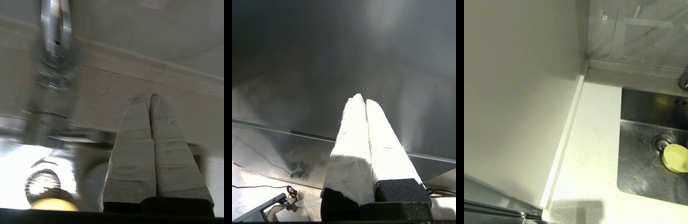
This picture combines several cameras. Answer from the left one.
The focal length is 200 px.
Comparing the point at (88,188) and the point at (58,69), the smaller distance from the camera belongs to the point at (58,69).
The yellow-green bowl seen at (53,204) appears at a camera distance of 40.7 cm.
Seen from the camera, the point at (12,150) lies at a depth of 43.8 cm.
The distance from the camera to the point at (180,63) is 26.9 cm.
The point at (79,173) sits 45.5 cm from the camera.
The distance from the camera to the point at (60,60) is 17.6 cm.
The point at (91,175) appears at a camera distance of 45.3 cm.
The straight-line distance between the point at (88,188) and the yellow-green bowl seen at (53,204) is 7.6 cm.
